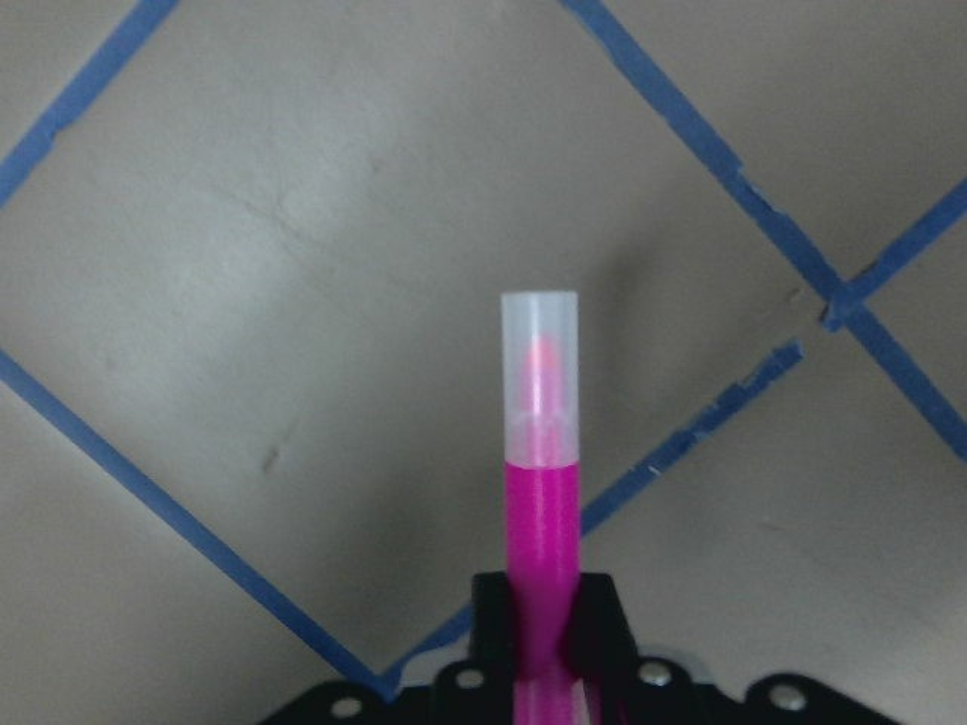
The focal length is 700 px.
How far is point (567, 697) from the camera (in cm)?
13.9
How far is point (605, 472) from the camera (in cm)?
27.0
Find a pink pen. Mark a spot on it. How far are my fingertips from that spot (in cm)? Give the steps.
Where the fingertips would meet: at (541, 616), depth ≈ 16.0 cm
Pink pen: at (538, 317), depth ≈ 14.5 cm
Ahead = object depth − fingertip depth = 14.5 − 16.0 = -1.5 cm
Right of the fingertips ≈ -0.2 cm
Down from the fingertips ≈ -6.7 cm
Distance = √(ahead² + right² + down²) = √((-1.5)² + (-0.2)² + (-6.7)²) = 6.9 cm
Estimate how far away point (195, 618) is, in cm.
28.9
